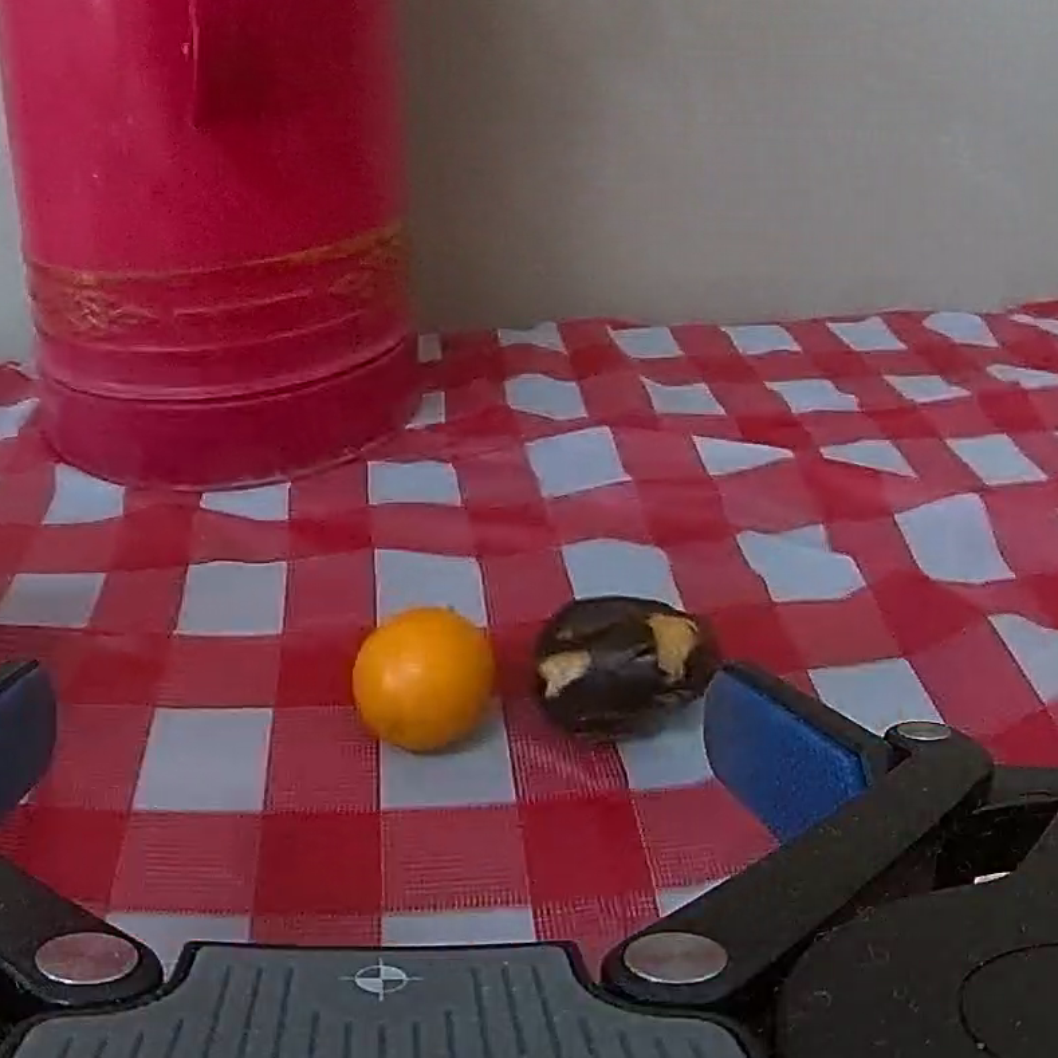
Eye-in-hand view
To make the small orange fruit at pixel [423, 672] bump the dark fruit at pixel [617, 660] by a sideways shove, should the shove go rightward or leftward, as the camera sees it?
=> rightward
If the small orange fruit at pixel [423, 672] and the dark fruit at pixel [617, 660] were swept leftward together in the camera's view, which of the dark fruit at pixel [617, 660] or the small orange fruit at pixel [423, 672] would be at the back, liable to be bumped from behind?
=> the dark fruit
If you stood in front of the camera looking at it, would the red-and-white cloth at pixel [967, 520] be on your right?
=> no
